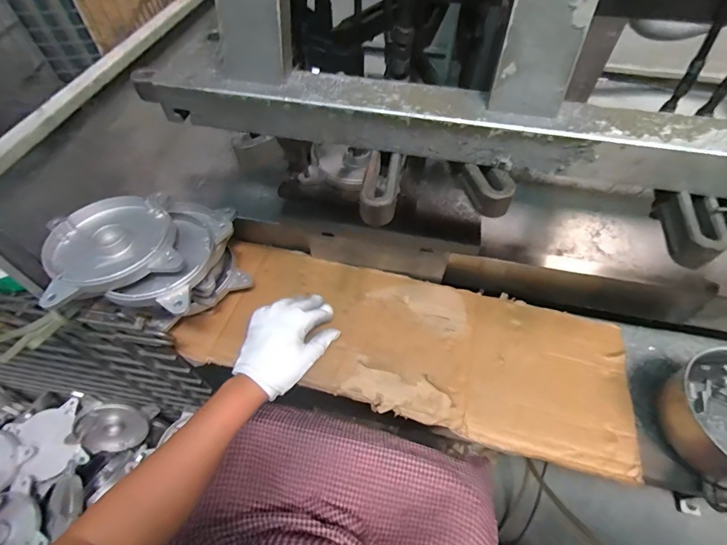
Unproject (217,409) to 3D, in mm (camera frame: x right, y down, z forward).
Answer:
(-166, 156, 430)

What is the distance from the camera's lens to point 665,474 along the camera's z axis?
0.427m

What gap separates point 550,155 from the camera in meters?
0.316

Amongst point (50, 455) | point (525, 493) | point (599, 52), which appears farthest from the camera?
point (525, 493)

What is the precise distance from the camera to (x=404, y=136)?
1.094 feet

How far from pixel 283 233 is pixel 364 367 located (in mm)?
260

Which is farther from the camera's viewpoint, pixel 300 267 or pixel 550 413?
pixel 300 267

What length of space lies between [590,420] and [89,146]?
29.80 inches

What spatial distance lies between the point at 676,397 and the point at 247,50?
23.02 inches

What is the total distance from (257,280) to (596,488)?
1.146 meters

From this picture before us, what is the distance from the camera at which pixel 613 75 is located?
107.9 cm

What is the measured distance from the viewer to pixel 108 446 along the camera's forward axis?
32.19 inches

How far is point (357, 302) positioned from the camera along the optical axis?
563mm

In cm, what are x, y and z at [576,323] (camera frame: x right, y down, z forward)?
(30.4, 7.3, 54.2)

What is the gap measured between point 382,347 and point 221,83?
36.1 cm

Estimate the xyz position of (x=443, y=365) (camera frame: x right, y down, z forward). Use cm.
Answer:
(10.7, 12.4, 50.3)

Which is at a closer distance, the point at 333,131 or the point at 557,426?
the point at 333,131

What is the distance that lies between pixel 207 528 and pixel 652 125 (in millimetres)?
653

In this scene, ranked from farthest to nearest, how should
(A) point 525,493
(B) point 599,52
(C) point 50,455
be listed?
(A) point 525,493 → (C) point 50,455 → (B) point 599,52

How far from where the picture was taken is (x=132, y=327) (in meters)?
0.444

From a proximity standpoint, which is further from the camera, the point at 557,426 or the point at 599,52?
the point at 599,52

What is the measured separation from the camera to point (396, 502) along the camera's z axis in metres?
0.579

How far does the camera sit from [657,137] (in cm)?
29.9
